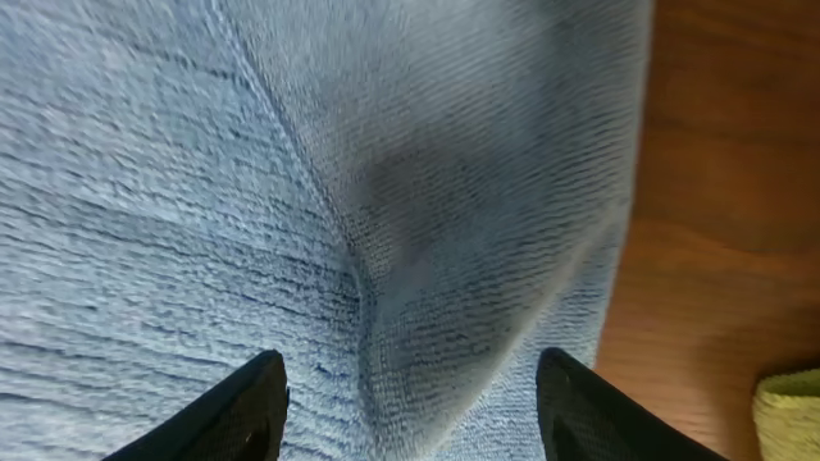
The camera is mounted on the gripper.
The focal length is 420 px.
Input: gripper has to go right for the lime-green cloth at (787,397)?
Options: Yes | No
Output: Yes
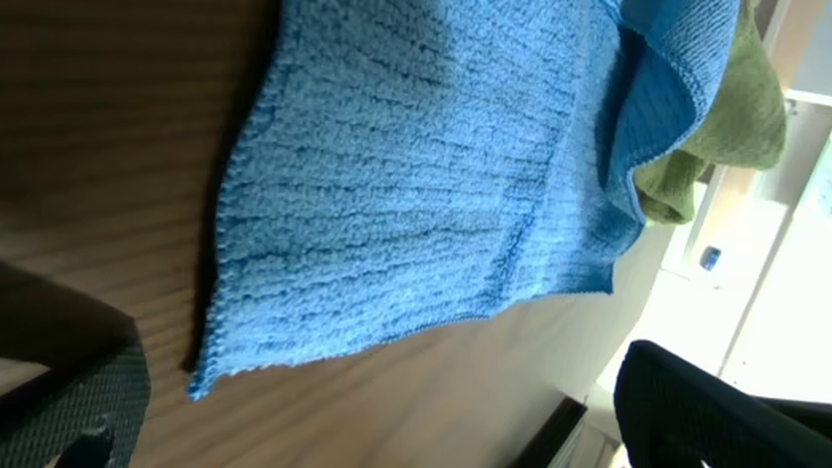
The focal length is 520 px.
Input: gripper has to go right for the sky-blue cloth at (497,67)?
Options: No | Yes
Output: Yes
